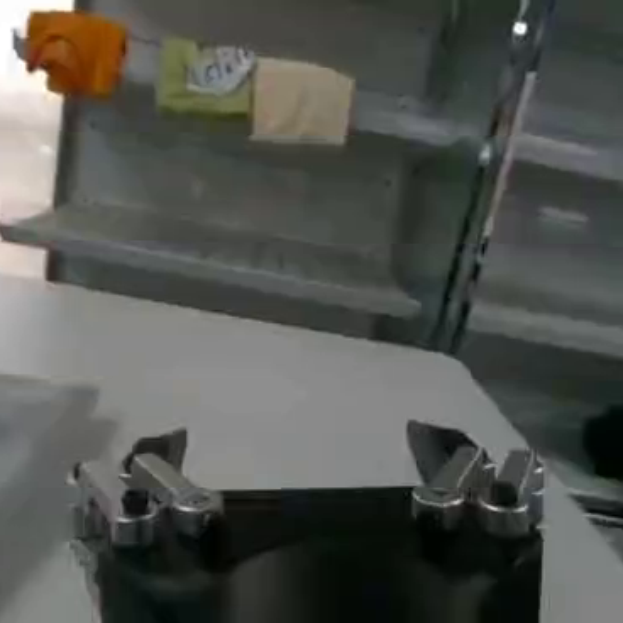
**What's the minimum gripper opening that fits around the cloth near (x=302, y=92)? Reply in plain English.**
Something like 0.183 meters.

